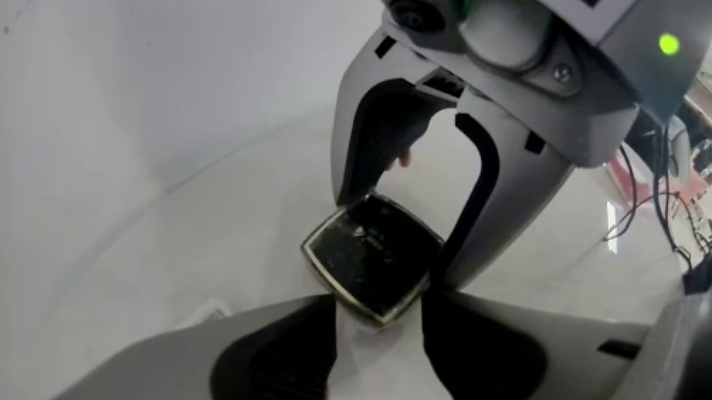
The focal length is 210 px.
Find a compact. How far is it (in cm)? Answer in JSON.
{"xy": [372, 263], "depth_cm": 10.6}
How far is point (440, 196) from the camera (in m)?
0.166
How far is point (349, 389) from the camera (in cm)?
7.9
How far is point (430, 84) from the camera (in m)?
0.105
